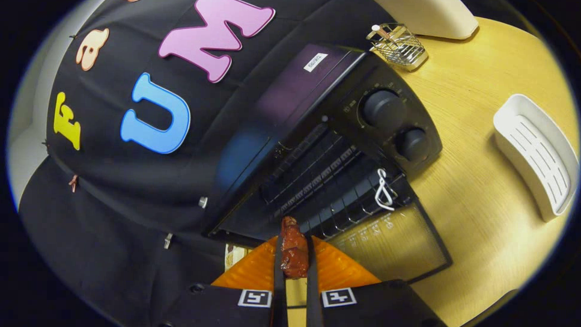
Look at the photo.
**So how far away from us is pixel column 244, row 184 in this picture in cm? Answer in JSON.**
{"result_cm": 20}

**So how far away from us is pixel column 148, row 116 in this picture in cm? Answer in JSON.**
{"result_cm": 60}

**So how far away from us is pixel column 377, row 286 in this picture in cm? Answer in JSON.**
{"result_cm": 6}

**So how far away from us is pixel column 213, row 80 in this picture in cm? Answer in JSON.**
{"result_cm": 59}

**So how far away from us is pixel column 402, row 169 in this picture in cm? Answer in JSON.**
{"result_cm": 20}

